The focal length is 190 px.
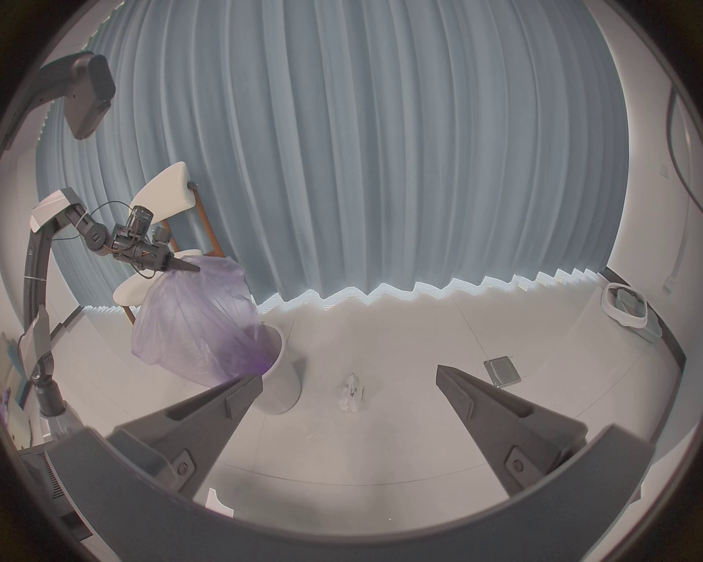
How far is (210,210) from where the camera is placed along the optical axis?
26.35 inches

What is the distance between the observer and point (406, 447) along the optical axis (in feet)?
1.31

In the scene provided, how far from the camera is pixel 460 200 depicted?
28.36 inches

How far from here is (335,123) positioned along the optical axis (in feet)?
1.80

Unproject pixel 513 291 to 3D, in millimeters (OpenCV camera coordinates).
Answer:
(929, 56, 885)

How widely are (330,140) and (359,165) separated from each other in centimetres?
14.3

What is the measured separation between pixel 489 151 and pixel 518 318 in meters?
0.77

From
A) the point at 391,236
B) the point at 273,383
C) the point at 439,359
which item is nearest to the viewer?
the point at 273,383

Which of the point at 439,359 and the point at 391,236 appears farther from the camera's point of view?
the point at 391,236

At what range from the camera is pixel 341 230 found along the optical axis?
79.0cm

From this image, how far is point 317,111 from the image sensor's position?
0.53 m

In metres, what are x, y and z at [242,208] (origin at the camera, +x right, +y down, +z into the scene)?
(-0.480, -0.322, 0.739)

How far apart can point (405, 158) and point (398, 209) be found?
0.21 metres

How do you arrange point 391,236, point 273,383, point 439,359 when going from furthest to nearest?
1. point 391,236
2. point 439,359
3. point 273,383

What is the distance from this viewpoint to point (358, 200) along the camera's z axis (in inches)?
29.08

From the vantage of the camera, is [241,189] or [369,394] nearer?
[369,394]

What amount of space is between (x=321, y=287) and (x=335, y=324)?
0.709ft

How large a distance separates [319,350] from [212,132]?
0.96m

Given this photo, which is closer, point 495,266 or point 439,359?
point 439,359

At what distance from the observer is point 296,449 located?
403 mm

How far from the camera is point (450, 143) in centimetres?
58.6

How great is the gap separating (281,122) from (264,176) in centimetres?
21.7

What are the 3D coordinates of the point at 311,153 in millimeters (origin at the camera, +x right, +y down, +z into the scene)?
(-151, -485, 629)
